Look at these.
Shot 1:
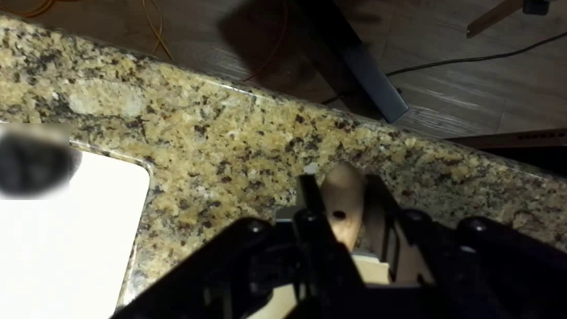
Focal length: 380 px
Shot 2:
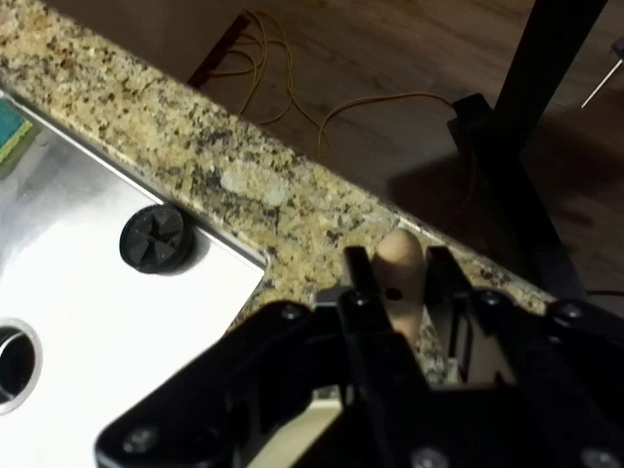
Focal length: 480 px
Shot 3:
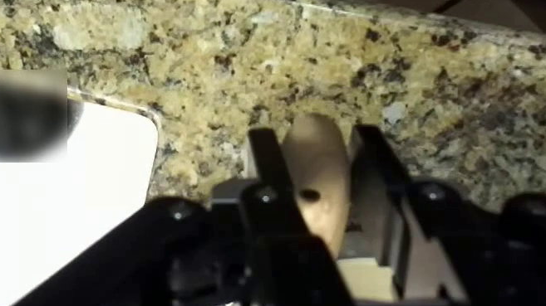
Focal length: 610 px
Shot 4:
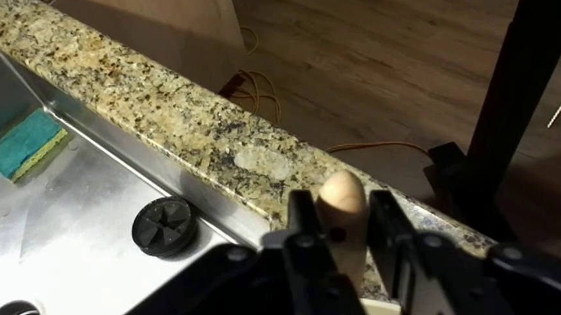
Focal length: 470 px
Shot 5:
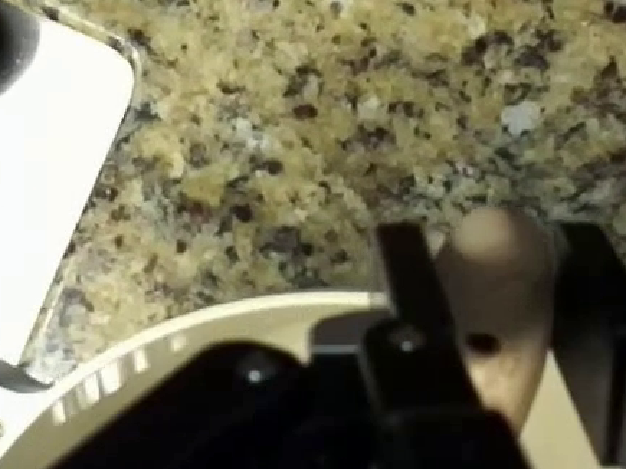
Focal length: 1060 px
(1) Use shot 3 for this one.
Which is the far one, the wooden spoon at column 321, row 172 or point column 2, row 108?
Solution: point column 2, row 108
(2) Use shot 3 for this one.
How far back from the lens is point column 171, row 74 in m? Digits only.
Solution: 0.363
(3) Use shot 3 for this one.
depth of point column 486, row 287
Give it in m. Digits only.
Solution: 0.096
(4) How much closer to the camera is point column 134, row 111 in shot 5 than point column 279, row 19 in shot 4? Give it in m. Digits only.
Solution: 1.447
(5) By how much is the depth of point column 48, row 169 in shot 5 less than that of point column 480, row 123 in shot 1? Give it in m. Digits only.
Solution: 0.686
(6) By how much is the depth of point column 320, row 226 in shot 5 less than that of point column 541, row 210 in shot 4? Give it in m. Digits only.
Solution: 0.924
